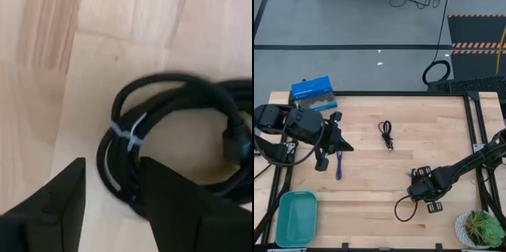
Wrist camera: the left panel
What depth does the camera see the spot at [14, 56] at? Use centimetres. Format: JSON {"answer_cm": 10.4}
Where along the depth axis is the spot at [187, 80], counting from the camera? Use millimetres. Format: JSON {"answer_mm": 109}
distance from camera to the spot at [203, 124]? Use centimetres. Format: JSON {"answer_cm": 12.2}
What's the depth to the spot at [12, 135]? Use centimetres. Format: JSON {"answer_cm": 11.5}
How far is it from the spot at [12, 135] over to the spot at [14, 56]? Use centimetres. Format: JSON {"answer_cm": 4.0}
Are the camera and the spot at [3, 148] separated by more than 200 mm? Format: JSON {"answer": false}
